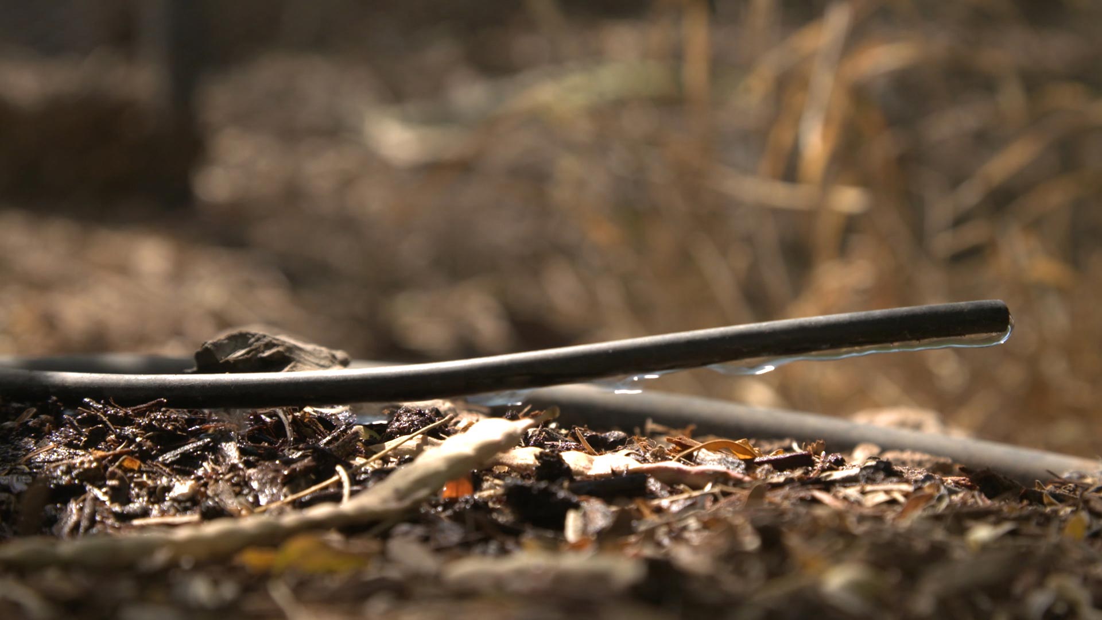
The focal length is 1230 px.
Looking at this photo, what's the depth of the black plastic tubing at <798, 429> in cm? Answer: 28.2
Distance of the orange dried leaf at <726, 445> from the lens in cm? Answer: 23.2
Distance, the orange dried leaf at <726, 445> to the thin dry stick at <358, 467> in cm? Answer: 6.9
